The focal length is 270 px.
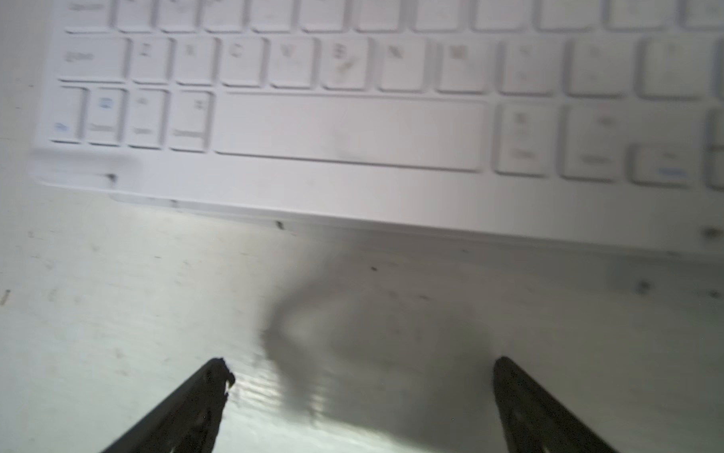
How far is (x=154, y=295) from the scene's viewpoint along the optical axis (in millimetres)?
123

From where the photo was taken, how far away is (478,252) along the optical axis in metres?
0.104

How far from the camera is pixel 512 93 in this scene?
0.074 m

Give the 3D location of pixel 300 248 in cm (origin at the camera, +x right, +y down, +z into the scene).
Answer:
(-2.6, 0.8, 11.4)

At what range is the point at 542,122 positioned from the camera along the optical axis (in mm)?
73

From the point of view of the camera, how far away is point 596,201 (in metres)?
0.071

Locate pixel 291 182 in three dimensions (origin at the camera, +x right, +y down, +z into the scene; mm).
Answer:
(-23, -13, 85)

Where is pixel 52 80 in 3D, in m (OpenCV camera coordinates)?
(-0.116, -0.051, 0.097)

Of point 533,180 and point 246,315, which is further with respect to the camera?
point 246,315

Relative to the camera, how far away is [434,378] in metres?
0.105

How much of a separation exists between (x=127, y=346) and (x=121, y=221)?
0.178 feet

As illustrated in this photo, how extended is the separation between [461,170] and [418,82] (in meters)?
0.027

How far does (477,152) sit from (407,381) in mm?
83

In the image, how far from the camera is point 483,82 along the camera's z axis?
76 mm

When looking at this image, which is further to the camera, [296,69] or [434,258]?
[434,258]

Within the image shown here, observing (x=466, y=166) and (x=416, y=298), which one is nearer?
(x=466, y=166)

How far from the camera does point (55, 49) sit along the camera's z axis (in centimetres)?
9.7

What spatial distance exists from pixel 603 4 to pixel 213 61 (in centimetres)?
11.6

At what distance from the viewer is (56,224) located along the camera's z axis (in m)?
0.132

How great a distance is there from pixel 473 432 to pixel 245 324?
9.8cm

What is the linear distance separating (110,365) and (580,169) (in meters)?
0.198
